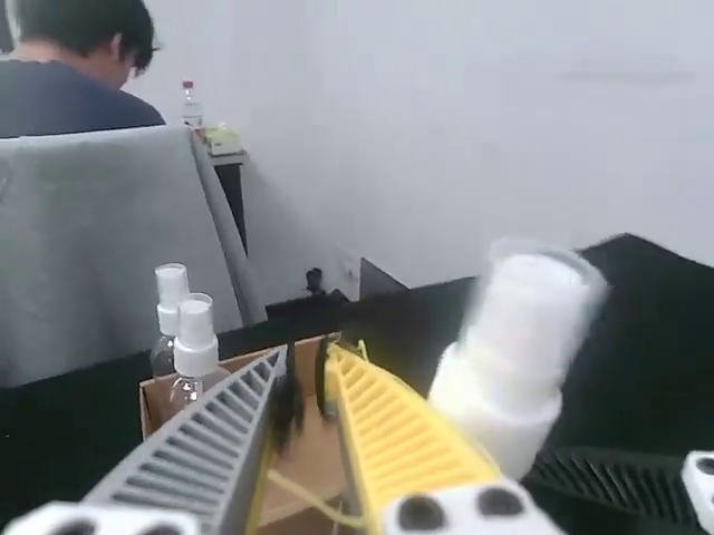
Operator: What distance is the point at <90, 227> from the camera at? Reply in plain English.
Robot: It's roughly 59.7 centimetres from the lens.
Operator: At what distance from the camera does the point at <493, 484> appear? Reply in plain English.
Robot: It's roughly 7.9 centimetres from the lens.
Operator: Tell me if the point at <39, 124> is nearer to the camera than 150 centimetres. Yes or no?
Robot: yes
